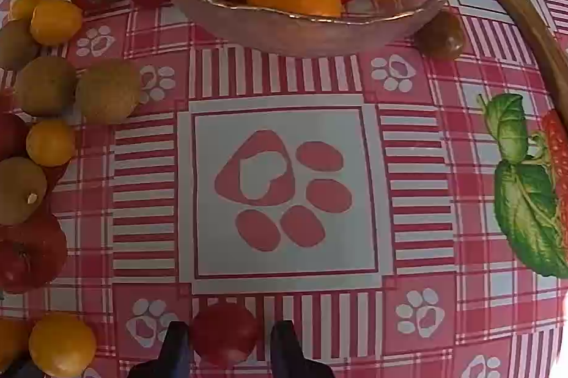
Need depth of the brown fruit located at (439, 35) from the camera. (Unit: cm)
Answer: About 11.5 centimetres.
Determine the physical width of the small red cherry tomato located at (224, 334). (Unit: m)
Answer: About 0.023 metres.
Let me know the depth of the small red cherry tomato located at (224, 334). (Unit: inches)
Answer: About 4.7 inches.
